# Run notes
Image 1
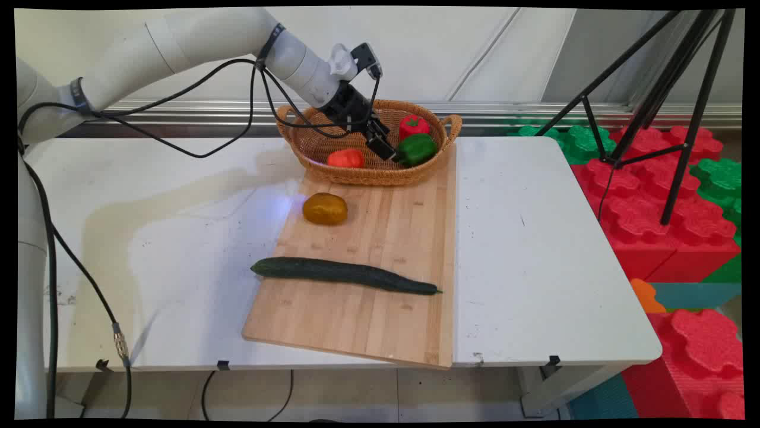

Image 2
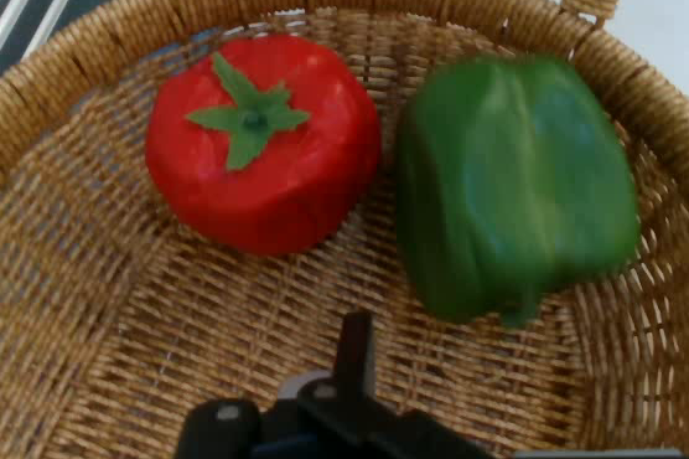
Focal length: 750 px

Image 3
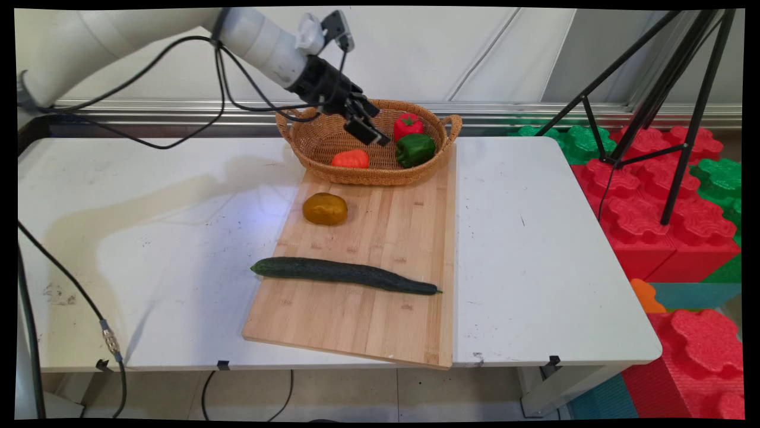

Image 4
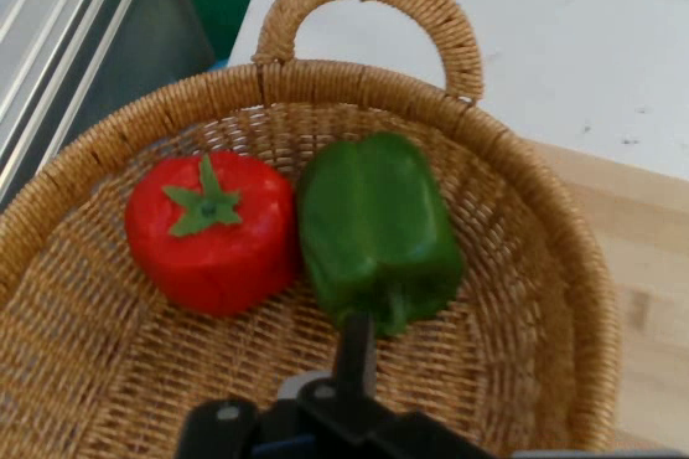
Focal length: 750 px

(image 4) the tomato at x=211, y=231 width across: 0.07 m
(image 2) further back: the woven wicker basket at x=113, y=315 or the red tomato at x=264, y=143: The woven wicker basket
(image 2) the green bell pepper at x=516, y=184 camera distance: 0.21 m
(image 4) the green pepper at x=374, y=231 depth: 0.31 m
